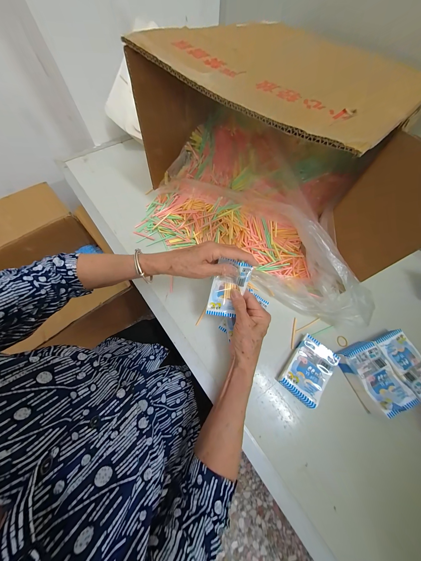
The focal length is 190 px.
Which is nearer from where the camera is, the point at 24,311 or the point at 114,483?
the point at 114,483

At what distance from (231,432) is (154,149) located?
21.76 inches

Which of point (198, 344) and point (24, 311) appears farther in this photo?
point (198, 344)

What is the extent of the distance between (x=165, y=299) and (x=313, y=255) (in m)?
0.314

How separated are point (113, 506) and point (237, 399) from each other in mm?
171

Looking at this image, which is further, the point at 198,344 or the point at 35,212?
the point at 35,212

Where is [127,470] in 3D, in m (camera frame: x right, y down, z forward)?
(-0.089, 0.206, 0.200)

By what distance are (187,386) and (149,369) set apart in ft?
0.328

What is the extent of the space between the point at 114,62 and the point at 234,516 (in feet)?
5.204

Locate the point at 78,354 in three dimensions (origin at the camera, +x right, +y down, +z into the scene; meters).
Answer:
(-0.201, 0.112, 0.282)

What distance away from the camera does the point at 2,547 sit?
0.366 ft

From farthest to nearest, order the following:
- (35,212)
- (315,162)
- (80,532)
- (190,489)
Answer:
(35,212), (315,162), (190,489), (80,532)

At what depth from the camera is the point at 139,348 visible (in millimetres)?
418

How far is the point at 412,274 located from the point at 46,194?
1061mm

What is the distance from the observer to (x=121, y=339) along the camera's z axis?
0.457 m

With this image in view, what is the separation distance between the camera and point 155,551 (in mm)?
182

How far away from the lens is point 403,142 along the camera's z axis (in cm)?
22.3

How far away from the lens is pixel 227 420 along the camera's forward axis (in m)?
0.268

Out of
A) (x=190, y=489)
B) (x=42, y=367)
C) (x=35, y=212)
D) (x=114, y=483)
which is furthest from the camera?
(x=35, y=212)

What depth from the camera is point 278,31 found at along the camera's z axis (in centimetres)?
36.6

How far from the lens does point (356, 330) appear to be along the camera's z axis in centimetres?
38.7

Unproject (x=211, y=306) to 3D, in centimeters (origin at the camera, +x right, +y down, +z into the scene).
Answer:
(0.1, 4.5, 32.3)

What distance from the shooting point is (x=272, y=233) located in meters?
0.433
